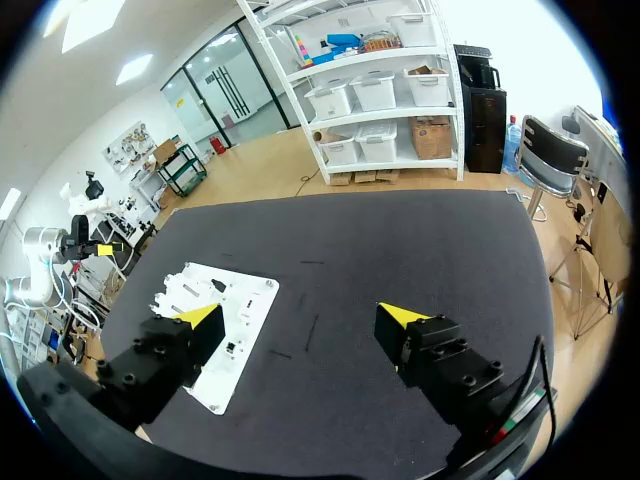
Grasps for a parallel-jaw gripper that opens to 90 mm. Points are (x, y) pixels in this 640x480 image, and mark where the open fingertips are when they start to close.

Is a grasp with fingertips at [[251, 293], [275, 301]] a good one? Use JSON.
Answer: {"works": true}

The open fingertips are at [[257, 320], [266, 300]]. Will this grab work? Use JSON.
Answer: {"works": false, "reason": "too_narrow"}

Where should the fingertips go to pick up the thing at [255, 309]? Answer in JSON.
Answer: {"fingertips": [[243, 325], [272, 292]]}

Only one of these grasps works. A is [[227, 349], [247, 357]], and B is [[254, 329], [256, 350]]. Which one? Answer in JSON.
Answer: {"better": "A", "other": "misses"}

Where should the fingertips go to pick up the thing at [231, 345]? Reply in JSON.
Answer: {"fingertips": [[230, 365], [244, 333]]}

